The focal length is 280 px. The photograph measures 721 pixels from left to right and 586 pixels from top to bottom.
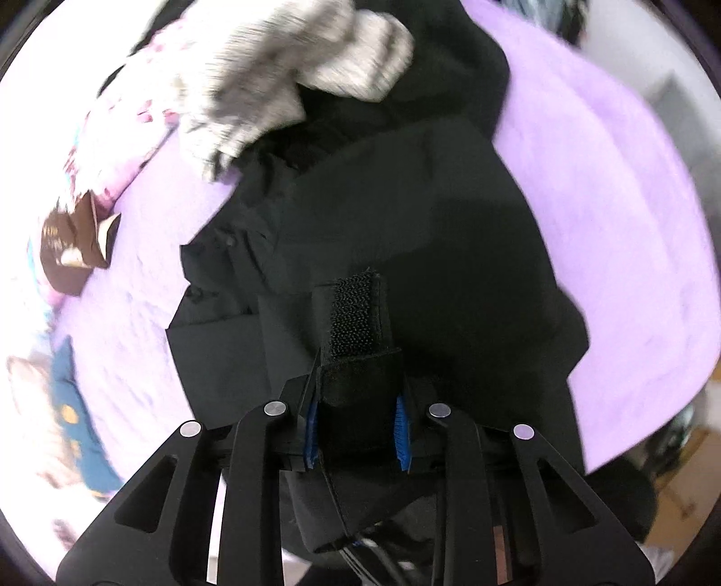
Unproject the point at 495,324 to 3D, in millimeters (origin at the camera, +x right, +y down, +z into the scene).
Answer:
(129, 27, 238)

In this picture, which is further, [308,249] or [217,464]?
[308,249]

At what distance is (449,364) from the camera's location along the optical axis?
244 millimetres

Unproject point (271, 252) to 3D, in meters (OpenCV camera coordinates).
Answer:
(-0.107, -0.053, 0.330)

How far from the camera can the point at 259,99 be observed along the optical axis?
0.783 ft

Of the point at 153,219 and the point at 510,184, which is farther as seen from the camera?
the point at 153,219

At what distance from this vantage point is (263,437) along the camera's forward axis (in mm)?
63

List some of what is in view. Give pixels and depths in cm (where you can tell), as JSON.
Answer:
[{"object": "black coat", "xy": [406, 226], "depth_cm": 27.2}, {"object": "purple bed", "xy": [609, 203]}]

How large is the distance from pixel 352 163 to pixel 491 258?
17.4 centimetres

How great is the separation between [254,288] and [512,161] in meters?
0.353

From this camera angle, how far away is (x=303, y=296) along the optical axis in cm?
30.4

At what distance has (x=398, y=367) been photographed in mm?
86

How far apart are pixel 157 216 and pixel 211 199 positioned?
0.181 meters

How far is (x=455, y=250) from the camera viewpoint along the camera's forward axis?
25.6 cm

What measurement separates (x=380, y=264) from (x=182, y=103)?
0.301 meters

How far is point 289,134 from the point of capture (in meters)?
0.322

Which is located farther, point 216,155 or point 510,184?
point 216,155

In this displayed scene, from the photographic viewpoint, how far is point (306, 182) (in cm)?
28.4
